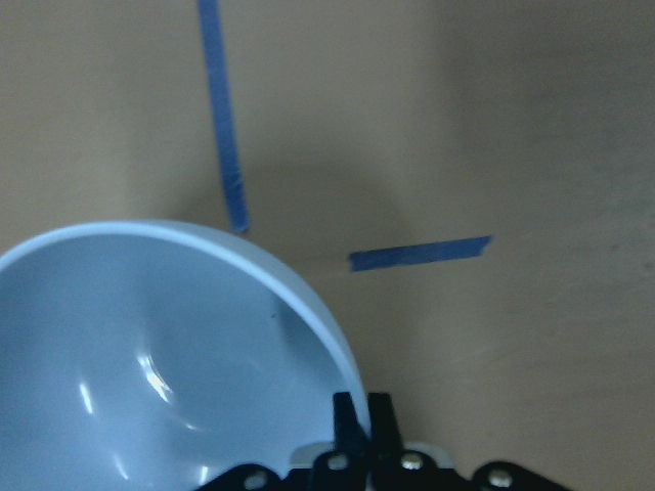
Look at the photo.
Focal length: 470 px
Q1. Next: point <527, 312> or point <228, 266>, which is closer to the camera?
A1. Looks like point <228, 266>.

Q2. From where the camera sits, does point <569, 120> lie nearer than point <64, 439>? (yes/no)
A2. no

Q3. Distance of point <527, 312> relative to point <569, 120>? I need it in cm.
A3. About 10.1 cm apart.

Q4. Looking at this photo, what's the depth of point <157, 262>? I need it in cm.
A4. Approximately 17.3 cm.

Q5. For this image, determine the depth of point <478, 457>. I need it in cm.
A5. Maybe 25.6 cm.

